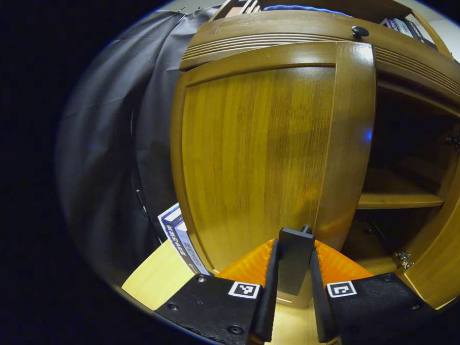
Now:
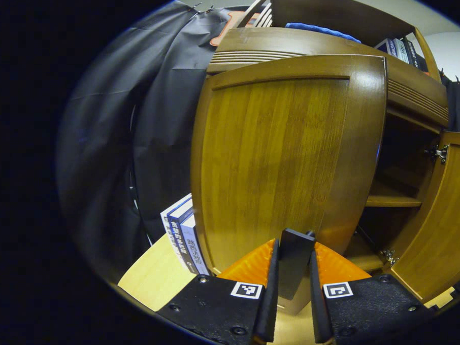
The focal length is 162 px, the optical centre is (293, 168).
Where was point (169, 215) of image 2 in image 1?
[164, 218]
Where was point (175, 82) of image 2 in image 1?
[170, 83]
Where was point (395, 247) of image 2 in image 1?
[412, 250]
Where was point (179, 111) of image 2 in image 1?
hidden
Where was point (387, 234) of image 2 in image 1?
[404, 235]
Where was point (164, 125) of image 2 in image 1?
[163, 126]
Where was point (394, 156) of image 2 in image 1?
[412, 145]
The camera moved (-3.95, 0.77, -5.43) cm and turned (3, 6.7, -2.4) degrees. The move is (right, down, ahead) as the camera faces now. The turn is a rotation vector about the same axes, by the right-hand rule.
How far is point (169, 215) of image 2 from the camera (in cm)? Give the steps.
In image 1: (164, 218)
Lens distortion: too large to triangulate
Estimated depth ≈ 26.9 cm
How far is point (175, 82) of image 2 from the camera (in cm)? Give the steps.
In image 1: (170, 83)
Lens distortion: too large to triangulate
Estimated depth ≈ 40.8 cm
